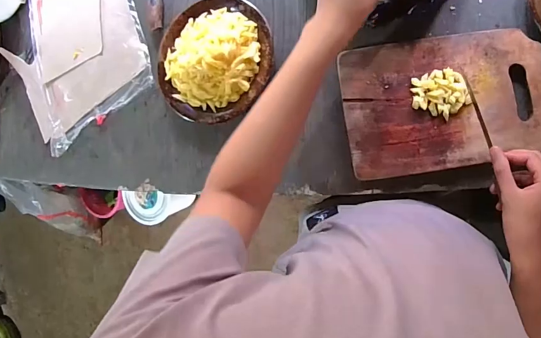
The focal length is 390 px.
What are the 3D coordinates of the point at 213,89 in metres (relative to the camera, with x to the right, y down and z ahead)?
(-0.085, -0.113, 0.557)

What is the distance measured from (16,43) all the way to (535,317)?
1129mm

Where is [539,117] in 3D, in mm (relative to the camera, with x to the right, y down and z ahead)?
(355, -62, 426)

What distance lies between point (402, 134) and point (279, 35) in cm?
23.3

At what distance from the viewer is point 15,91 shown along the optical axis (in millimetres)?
778

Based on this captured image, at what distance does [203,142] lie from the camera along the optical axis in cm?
60.2

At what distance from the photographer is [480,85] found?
1.498 ft

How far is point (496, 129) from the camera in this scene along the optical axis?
0.45m

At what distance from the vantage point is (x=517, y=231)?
36.4 centimetres

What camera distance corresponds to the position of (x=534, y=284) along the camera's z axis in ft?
1.16

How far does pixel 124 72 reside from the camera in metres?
0.65

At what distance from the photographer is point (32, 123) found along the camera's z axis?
2.454 feet

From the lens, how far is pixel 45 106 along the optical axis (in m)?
0.73

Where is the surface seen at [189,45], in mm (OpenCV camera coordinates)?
(-125, -177, 547)
